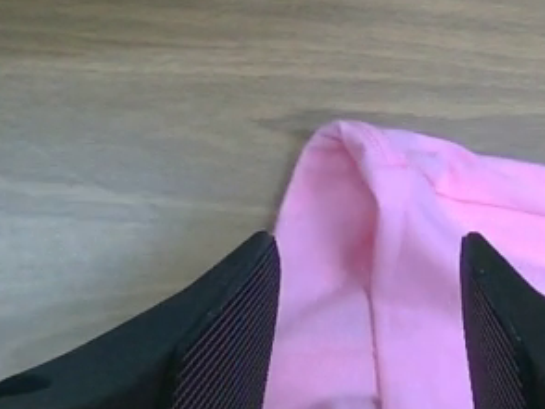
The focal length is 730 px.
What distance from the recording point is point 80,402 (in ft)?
0.237

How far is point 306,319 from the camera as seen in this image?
232 mm

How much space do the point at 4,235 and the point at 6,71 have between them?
0.167 feet

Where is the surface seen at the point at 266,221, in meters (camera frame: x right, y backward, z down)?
(-0.001, -0.244, 0.005)

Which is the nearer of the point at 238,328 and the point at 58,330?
the point at 238,328

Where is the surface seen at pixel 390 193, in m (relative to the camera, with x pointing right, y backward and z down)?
(0.037, -0.221, -0.003)

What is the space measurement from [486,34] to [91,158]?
0.478 ft

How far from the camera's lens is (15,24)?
9.42 inches

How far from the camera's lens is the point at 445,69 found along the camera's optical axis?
0.257 metres

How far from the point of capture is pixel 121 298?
9.33 inches

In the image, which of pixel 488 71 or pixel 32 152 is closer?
pixel 32 152

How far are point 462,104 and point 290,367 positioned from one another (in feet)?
0.364

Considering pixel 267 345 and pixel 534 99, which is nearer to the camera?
pixel 267 345

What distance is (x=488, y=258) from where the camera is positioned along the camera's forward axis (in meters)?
0.124

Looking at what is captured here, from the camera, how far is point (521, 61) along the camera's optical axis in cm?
26.2

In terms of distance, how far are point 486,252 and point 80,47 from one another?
0.533 feet

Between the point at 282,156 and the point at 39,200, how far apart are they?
76 mm

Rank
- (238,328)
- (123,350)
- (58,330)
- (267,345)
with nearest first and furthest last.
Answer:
(123,350)
(238,328)
(267,345)
(58,330)

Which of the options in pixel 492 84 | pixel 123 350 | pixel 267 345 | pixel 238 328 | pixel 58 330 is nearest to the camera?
pixel 123 350

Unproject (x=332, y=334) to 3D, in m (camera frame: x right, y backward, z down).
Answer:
(0.020, -0.232, 0.041)

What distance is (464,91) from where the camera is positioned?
0.845 ft

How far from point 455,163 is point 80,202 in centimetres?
12.3

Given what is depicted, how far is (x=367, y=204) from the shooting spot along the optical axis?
0.773 ft
